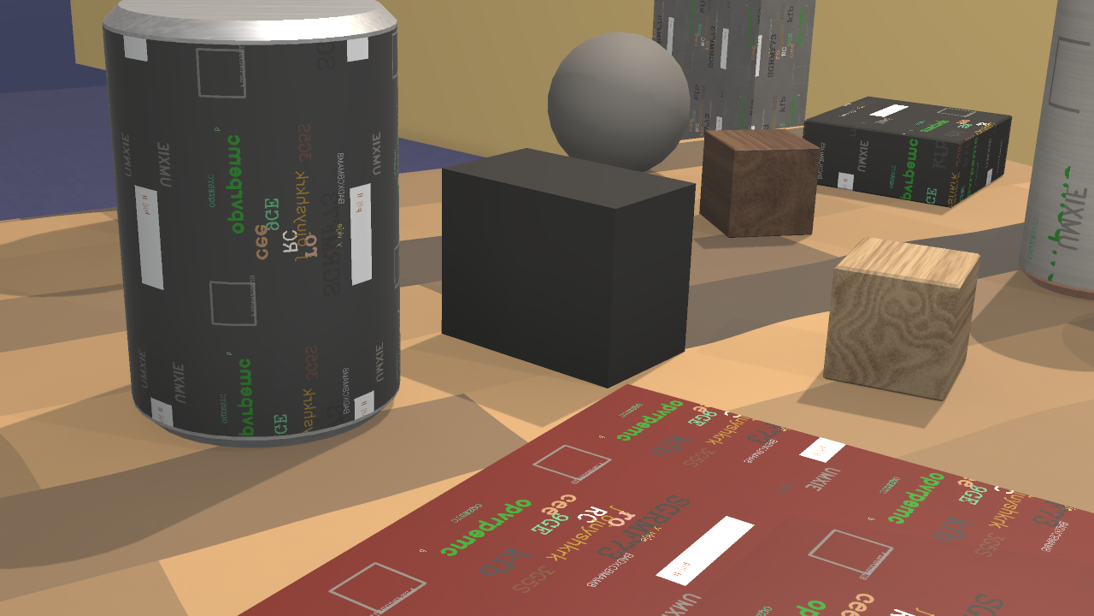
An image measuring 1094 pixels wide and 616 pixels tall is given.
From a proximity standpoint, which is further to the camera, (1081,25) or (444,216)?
(1081,25)

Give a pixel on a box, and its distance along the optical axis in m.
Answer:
[909, 150], 0.607 m

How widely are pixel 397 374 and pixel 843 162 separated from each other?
0.32m

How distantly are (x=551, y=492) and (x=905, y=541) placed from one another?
0.07 m

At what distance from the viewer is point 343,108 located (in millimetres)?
331

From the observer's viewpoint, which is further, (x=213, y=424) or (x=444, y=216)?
(x=444, y=216)

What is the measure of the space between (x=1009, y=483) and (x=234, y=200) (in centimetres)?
20.7

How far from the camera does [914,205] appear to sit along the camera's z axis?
0.61 m

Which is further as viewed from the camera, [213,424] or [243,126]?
[213,424]

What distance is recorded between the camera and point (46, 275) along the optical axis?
48.1cm

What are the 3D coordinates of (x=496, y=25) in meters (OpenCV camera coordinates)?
(-0.137, -0.762, 3.652)

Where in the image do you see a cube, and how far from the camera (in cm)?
[901, 317], 39.3 cm

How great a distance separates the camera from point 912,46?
2.90 m

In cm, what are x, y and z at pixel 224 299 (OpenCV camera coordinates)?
(-8.0, -0.2, 33.6)

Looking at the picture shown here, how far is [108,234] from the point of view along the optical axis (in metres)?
0.53

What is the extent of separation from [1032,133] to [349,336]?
2.67m

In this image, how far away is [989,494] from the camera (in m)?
0.29

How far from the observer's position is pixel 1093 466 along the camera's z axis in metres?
0.36

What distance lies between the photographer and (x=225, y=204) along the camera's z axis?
327 mm
